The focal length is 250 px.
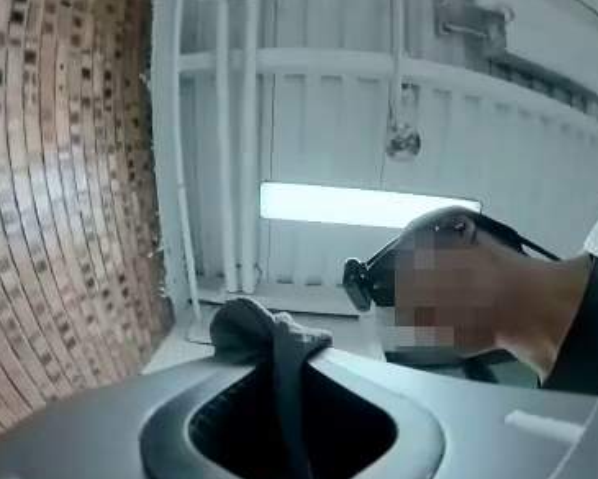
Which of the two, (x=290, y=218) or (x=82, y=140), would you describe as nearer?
(x=82, y=140)

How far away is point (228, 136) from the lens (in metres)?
1.260

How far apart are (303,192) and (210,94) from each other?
973 millimetres

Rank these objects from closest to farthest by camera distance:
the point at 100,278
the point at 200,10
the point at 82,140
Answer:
1. the point at 82,140
2. the point at 100,278
3. the point at 200,10

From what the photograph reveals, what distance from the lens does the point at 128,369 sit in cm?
100.9

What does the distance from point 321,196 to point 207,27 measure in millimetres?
1370

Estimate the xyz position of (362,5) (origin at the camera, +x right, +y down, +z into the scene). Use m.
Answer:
(0.434, -1.477, 1.194)

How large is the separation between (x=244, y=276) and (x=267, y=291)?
0.966 ft

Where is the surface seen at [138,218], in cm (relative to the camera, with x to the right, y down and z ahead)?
(-78.7, -9.7, 107.3)

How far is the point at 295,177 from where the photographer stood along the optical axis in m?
1.625

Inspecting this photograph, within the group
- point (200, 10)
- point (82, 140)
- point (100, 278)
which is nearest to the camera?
point (82, 140)

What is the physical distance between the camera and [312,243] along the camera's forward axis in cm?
179.7

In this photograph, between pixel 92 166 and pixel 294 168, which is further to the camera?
pixel 294 168

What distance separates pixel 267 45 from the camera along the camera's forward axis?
131.0cm

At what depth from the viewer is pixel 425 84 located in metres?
1.340

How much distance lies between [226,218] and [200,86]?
92.4 centimetres

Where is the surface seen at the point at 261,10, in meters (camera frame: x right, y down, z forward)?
(-0.217, -1.461, 1.217)

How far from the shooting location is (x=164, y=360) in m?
1.255

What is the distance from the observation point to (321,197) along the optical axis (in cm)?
120.7

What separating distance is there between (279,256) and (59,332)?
1420mm

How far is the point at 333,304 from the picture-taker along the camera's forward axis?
173.9cm

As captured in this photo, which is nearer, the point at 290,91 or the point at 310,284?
the point at 290,91

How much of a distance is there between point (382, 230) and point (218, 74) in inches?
56.92
